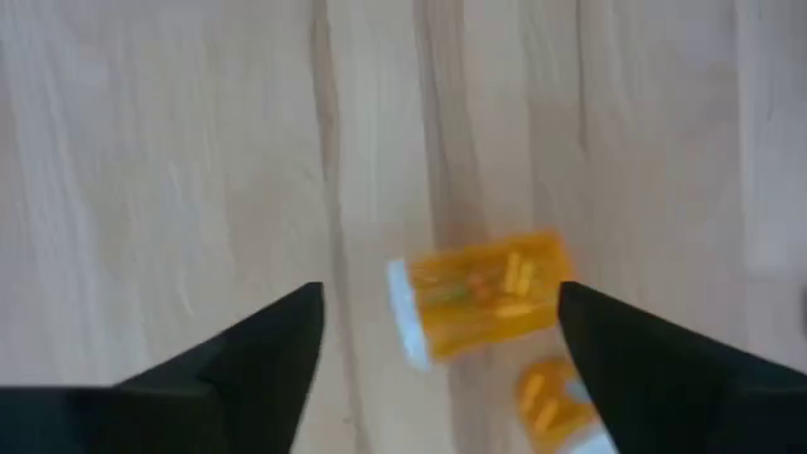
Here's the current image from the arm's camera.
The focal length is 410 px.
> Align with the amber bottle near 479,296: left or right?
right
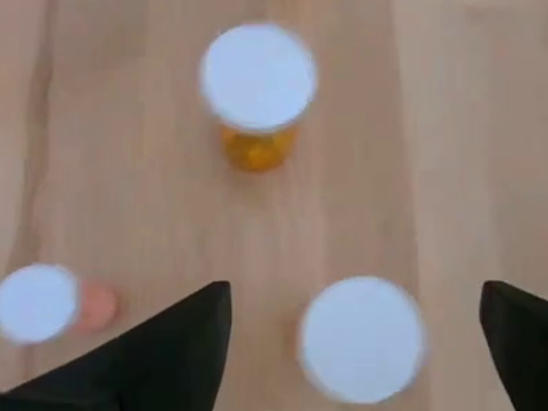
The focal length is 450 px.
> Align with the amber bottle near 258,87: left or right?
left
